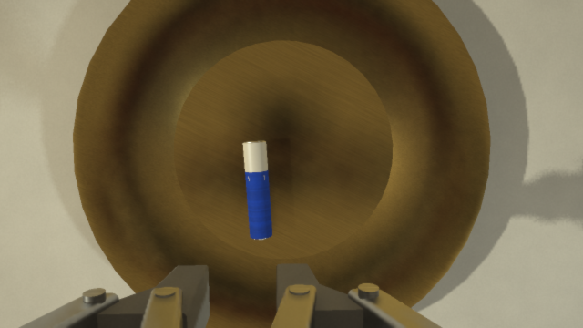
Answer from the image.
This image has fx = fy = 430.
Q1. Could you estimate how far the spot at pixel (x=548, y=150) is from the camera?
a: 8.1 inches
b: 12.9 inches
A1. a

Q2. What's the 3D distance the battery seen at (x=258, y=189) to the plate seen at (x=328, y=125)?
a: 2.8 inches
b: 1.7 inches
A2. b

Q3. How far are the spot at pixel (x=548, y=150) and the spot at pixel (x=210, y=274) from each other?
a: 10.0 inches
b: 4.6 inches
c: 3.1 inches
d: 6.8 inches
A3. d

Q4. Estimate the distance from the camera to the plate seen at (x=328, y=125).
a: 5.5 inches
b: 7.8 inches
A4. b

